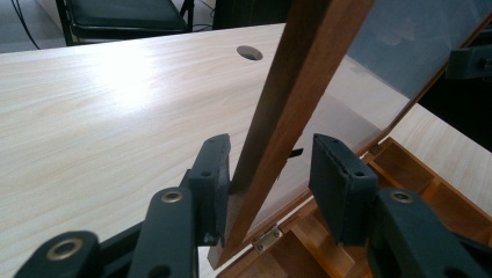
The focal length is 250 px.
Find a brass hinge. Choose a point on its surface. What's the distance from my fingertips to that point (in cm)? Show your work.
Where the fingertips would meet: pixel (268, 153), depth ≈ 11.2 cm
Brass hinge: pixel (263, 241), depth ≈ 17.3 cm
Ahead = object depth − fingertip depth = 17.3 − 11.2 = 6.1 cm
Right of the fingertips ≈ 0.2 cm
Down from the fingertips ≈ 6.4 cm
Total distance = √(ahead² + right² + down²) = √(6.1² + 0.2² + 6.4²) = 8.8 cm
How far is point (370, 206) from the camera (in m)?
0.070
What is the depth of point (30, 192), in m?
0.198
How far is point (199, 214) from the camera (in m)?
0.075
